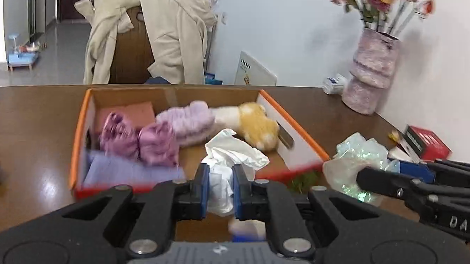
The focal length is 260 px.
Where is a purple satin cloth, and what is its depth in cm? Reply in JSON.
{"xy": [156, 138], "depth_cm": 35.1}
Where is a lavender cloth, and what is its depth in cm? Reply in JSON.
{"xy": [108, 171], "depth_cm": 27.8}
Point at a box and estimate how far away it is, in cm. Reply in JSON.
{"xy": [297, 155], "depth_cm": 40.0}
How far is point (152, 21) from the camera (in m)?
0.999
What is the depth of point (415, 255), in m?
0.045
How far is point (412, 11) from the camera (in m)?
0.570
